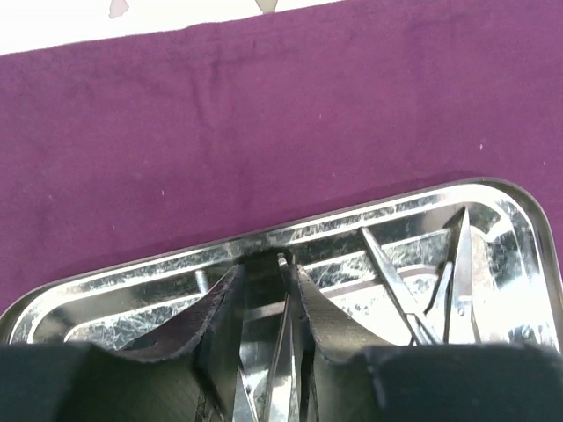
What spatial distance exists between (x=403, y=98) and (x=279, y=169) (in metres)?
0.07

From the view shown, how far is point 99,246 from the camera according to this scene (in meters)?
0.15

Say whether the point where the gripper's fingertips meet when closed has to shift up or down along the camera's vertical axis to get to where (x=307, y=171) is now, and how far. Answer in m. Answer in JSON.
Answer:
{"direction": "up", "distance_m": 0.043}

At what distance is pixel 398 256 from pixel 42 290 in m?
0.16

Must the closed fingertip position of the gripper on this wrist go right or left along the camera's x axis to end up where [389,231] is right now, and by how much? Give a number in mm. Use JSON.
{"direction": "right", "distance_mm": 55}

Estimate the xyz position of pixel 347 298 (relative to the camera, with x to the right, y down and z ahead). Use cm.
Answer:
(2.8, 3.9, 15.8)

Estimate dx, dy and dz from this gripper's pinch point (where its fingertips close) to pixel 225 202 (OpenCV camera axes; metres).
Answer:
(-0.019, -0.029, 0.005)

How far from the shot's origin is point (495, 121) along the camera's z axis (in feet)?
0.53

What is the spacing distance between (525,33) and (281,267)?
0.16 metres

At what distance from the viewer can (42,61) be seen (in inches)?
5.77

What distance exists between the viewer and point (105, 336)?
15.2cm

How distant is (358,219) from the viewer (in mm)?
154

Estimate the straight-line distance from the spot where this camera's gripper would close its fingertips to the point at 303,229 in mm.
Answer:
24

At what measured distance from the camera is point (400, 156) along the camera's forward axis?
15.8 cm

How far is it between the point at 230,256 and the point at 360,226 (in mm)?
60

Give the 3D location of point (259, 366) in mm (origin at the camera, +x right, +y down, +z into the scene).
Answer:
(-13, 70, 156)

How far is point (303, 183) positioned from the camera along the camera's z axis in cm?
15.5

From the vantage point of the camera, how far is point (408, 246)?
0.16m

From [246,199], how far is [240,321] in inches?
2.09

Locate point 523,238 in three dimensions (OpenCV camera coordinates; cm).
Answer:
(11.1, 1.2, 16.0)

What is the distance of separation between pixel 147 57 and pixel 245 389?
155mm

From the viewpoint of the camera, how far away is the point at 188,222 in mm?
153
